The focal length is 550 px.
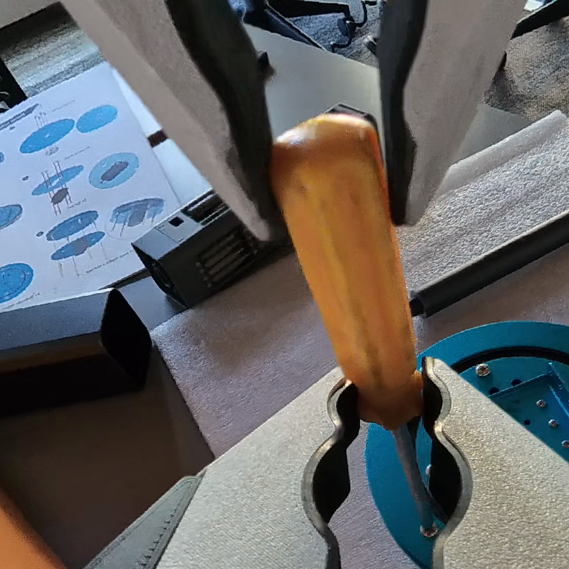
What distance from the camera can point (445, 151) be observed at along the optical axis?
8.5 cm

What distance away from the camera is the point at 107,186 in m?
0.48

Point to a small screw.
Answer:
(427, 530)

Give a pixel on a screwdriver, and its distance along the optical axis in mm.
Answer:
(346, 260), 92 mm

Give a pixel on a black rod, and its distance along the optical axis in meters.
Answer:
(527,246), 0.290 meters

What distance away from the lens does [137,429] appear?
11.76 inches

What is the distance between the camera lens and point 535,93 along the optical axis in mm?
1770

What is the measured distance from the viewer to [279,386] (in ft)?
0.94

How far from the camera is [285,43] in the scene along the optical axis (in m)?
0.61

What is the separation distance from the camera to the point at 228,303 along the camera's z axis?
13.66 inches

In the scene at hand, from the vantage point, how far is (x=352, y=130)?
0.09 metres

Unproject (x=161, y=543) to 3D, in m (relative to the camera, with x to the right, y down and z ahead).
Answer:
(-0.018, 0.039, 0.081)

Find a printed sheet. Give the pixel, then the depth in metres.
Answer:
(23, 218), 0.482 metres

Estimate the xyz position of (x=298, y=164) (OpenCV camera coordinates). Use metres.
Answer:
(0.003, -0.016, 0.085)
